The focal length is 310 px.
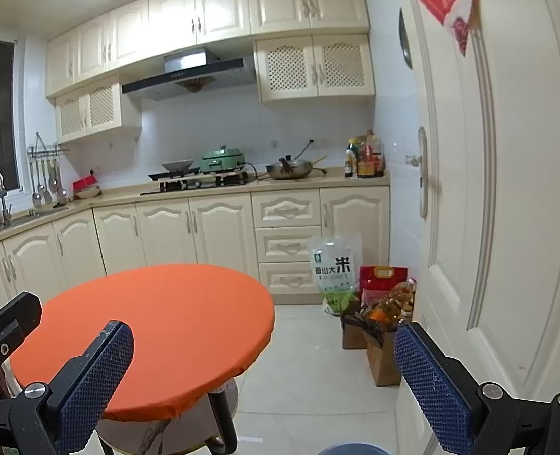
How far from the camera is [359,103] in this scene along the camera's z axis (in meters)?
2.138

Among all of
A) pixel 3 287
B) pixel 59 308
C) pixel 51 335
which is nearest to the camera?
pixel 51 335

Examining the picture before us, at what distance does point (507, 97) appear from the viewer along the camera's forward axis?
0.299 metres

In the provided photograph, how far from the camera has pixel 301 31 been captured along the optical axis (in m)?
1.749

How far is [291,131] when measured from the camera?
7.384 ft

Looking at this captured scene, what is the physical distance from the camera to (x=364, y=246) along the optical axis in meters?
1.833

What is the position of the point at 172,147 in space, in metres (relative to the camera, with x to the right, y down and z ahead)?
(-0.865, -0.652, 2.358)

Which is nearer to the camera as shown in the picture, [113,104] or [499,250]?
[499,250]

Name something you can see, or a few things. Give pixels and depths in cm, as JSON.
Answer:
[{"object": "flat orange cover", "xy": [149, 330], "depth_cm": 51.8}, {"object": "pale tiled floor", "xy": [306, 396], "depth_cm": 119.2}, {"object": "white door", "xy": [518, 214], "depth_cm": 31.8}, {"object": "red bag", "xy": [384, 282], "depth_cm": 144.7}]

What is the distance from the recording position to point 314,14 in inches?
66.61

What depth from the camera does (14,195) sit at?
170.8 centimetres

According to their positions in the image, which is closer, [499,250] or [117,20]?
[499,250]

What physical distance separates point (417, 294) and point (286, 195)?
1.098 m

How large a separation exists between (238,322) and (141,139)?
2.312 metres

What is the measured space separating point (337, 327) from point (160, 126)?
2.022 metres

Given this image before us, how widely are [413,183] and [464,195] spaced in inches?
32.62

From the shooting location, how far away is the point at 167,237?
1979 millimetres

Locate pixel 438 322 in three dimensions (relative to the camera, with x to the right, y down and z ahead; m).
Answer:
(0.386, 0.226, 0.658)
